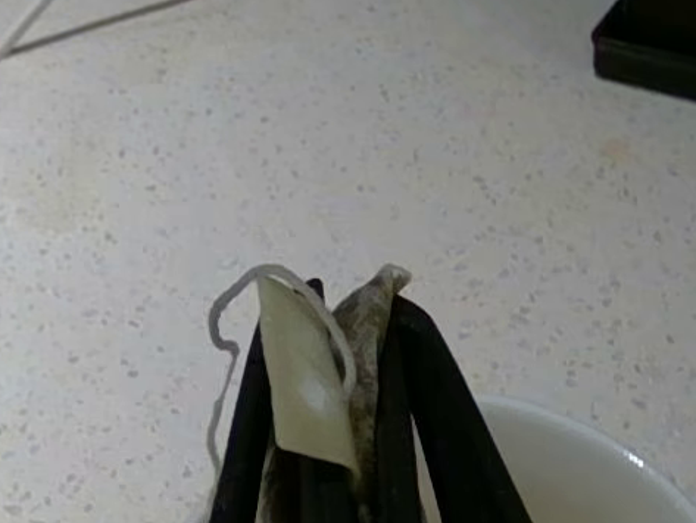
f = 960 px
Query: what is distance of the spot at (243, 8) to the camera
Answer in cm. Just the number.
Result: 44.2
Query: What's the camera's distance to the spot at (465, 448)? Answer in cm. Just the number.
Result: 9.9
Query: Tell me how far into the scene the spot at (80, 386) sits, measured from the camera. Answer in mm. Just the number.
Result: 288
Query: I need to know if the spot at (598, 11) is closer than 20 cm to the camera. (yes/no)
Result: No.
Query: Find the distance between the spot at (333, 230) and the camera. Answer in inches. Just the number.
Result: 13.2
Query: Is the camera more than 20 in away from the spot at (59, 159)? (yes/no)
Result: No.
